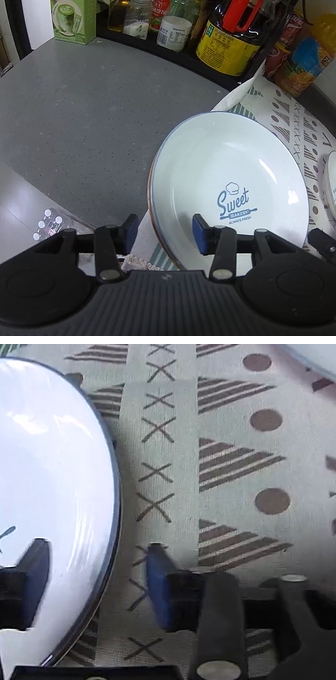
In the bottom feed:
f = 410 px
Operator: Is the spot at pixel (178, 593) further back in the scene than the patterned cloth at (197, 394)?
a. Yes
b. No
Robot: b
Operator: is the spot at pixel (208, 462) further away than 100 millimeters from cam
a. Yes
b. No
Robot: a
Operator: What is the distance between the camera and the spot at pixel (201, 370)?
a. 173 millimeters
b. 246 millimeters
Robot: b
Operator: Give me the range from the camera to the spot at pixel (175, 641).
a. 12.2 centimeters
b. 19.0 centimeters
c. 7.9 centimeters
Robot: b
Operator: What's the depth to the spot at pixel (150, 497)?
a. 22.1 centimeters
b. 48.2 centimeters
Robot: a
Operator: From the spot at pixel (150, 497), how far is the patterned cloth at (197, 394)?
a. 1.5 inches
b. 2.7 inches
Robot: b
